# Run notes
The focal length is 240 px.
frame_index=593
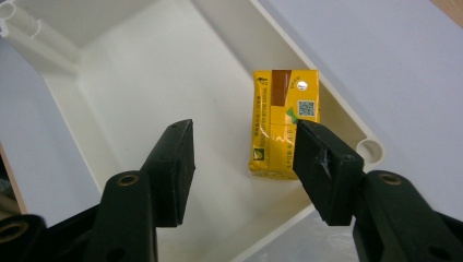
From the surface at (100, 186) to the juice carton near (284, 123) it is 7.2 inches.
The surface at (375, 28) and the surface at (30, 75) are 15.9 inches apart.
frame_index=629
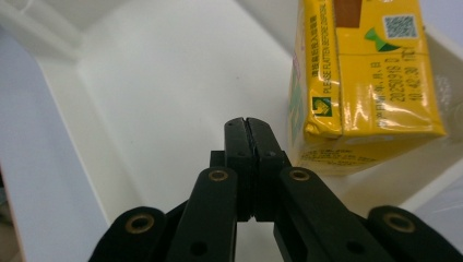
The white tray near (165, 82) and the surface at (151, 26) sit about 2.6 inches from each other.
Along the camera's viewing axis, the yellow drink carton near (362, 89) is 3.0 inches out.
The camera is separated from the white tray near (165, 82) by 8.5 inches.
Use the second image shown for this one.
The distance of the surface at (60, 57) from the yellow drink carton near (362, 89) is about 10.3 inches.
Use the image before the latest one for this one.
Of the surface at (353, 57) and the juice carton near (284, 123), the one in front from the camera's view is the juice carton near (284, 123).
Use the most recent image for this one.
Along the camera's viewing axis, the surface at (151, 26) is 9.3 inches out.
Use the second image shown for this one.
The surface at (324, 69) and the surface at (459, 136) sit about 3.0 inches from each other.
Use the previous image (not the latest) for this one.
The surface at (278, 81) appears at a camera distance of 5.5 inches.
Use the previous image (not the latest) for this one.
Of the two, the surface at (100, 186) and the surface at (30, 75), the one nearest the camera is the surface at (100, 186).
